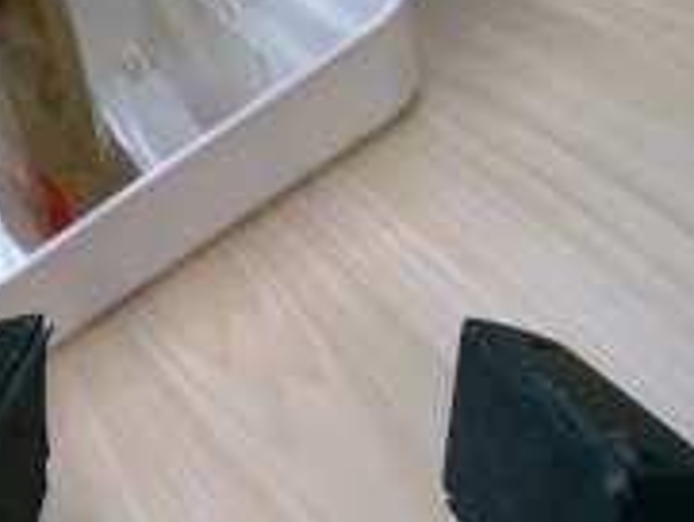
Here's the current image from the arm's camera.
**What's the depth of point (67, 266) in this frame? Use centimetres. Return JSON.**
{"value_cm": 27.6}

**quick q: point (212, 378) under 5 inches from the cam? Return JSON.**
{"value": false}

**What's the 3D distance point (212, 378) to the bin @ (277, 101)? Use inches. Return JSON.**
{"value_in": 3.8}

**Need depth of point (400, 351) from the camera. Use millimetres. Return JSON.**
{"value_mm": 270}

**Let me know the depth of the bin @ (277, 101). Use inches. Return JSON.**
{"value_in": 11.1}

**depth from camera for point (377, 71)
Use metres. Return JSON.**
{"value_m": 0.301}

